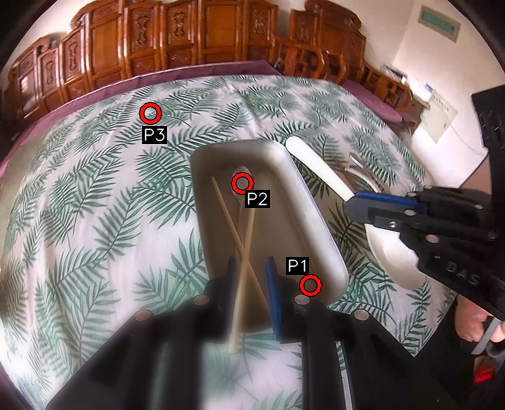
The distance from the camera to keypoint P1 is 0.204m.
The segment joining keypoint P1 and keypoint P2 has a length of 0.153m.
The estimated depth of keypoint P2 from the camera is 0.250m.
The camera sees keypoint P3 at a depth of 0.345m.
